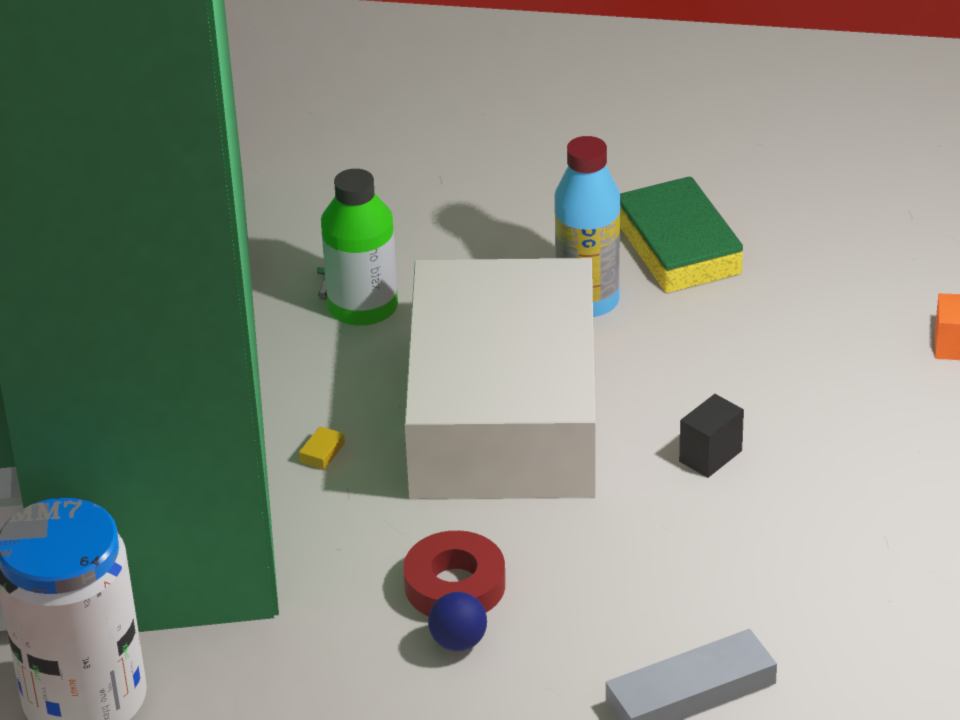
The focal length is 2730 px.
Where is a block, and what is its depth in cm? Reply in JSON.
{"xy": [711, 435], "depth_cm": 193.8}
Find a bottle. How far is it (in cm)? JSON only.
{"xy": [359, 251], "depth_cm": 206.2}
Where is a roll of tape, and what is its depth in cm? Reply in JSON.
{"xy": [454, 556], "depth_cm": 189.1}
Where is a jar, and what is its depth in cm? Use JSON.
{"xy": [70, 613], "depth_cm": 170.6}
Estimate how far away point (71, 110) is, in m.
1.586
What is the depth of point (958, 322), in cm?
203.3
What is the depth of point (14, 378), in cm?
170.7
